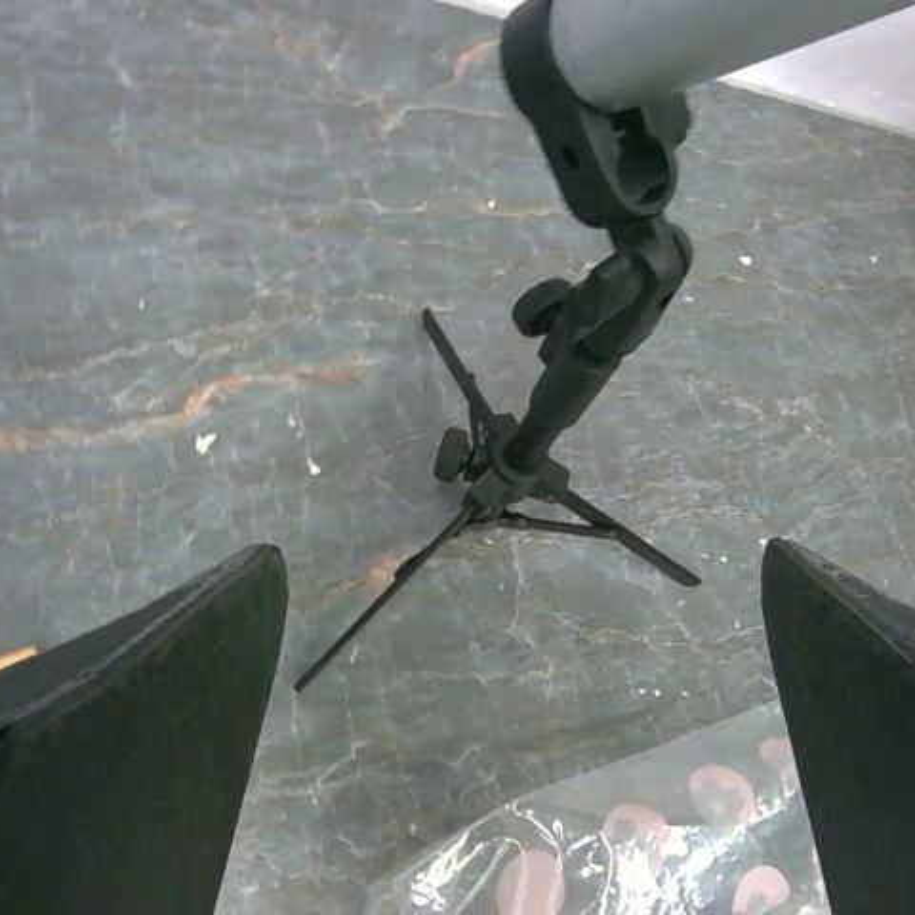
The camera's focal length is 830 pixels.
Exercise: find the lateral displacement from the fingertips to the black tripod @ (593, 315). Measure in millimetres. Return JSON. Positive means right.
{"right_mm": 17}
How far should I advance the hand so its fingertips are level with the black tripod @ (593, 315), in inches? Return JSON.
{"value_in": 2.8}
